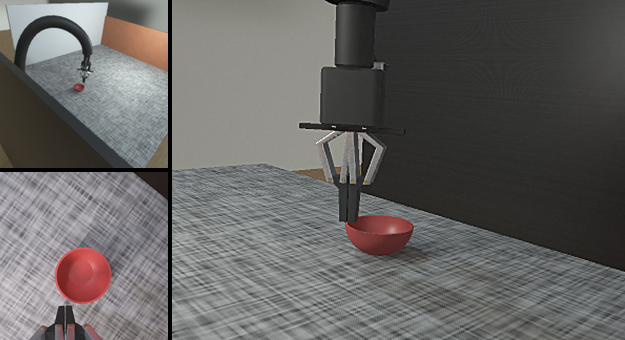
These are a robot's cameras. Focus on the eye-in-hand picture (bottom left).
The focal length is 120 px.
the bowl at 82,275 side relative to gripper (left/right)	right
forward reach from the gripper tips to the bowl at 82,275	4.4cm
